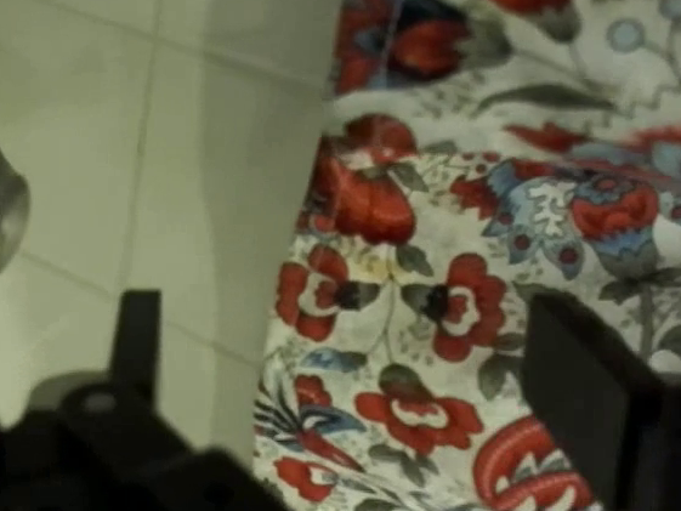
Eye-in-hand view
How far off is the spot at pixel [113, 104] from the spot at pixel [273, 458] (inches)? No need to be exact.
5 in
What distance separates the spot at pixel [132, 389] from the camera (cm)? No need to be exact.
12 cm
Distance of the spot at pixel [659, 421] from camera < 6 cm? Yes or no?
No
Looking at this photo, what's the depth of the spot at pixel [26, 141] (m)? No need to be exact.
0.33 m
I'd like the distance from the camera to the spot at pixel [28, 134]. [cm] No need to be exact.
33 cm
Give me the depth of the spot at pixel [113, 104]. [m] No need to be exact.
0.31 m
